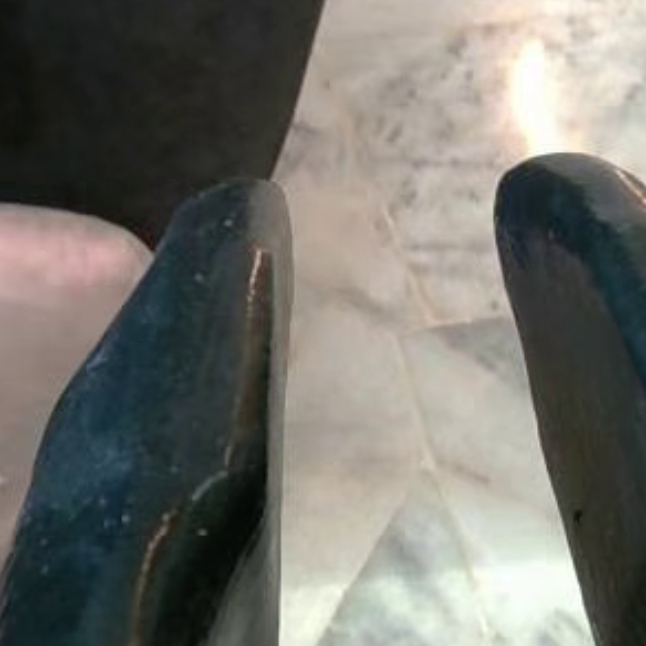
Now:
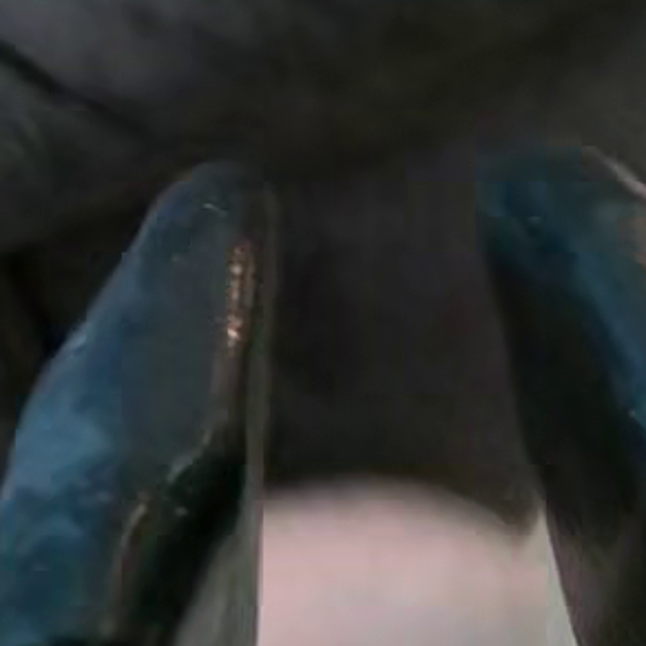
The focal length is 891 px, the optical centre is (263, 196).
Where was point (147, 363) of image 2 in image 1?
on the gripper
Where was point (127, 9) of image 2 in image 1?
out of view
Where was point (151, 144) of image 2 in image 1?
out of view
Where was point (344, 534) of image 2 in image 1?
out of view
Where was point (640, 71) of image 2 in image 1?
out of view
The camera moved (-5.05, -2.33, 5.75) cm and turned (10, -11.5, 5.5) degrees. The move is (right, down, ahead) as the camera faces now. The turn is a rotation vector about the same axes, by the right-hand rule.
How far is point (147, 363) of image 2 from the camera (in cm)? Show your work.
Match in image 1: it moves with the camera, so can't triangulate
Depth: about 6.1 cm
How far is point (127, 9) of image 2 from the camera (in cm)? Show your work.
Match in image 1: out of view, so can't triangulate
Depth: about 17.7 cm
